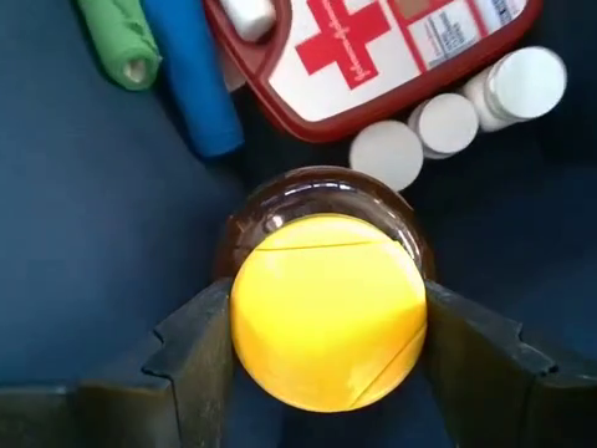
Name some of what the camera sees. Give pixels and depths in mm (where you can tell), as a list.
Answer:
- yellow-capped amber bottle (322, 212)
- blue cylinder (192, 75): 230 mm

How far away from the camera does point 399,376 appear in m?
0.092

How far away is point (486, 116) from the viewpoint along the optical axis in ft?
0.812

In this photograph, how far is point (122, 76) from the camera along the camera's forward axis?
204mm

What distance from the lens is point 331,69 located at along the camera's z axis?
0.756 feet

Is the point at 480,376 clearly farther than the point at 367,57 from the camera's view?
No

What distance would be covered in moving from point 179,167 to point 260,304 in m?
0.149

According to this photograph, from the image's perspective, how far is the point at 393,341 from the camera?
0.091 meters

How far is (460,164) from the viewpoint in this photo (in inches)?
10.95

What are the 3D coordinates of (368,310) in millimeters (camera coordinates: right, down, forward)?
(16, 19, 90)

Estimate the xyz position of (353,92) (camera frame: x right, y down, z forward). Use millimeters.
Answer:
(32, -75, 232)

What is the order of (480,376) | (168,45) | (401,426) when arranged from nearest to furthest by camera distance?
(480,376) → (401,426) → (168,45)

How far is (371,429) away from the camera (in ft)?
0.477

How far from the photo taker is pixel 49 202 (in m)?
0.128

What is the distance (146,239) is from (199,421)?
101 millimetres

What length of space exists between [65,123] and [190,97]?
0.090 m

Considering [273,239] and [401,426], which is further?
[401,426]
